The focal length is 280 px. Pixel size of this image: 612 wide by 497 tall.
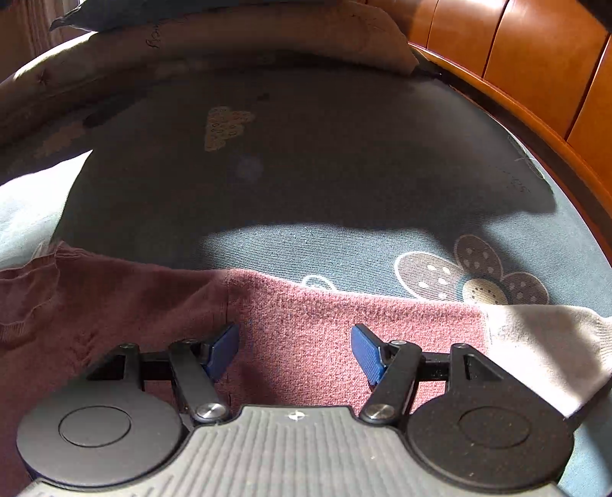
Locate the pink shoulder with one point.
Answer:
[306,325]

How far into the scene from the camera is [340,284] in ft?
0.674

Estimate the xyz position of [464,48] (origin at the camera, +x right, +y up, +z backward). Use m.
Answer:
(0.409, 0.520, -0.450)

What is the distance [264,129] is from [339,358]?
295 millimetres

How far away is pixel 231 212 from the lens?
0.249 meters

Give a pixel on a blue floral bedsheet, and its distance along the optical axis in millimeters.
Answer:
[344, 237], 235 millimeters

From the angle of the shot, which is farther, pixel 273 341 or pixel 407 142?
pixel 407 142

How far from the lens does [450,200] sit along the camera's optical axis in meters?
0.270

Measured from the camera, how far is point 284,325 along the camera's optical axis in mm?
181

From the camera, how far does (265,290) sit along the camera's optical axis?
19.2 centimetres

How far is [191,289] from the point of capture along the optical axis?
0.634 ft

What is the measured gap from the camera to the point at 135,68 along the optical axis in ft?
1.537

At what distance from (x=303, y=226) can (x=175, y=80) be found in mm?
555

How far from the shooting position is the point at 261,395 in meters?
0.151

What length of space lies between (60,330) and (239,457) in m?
0.219

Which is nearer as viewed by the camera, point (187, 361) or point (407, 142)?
point (187, 361)

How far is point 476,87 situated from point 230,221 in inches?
24.10

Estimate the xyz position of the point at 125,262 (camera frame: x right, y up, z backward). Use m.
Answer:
(-0.140, 0.001, -0.205)

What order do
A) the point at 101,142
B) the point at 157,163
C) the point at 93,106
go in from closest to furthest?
the point at 157,163 < the point at 101,142 < the point at 93,106

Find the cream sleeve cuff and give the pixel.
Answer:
(547, 344)
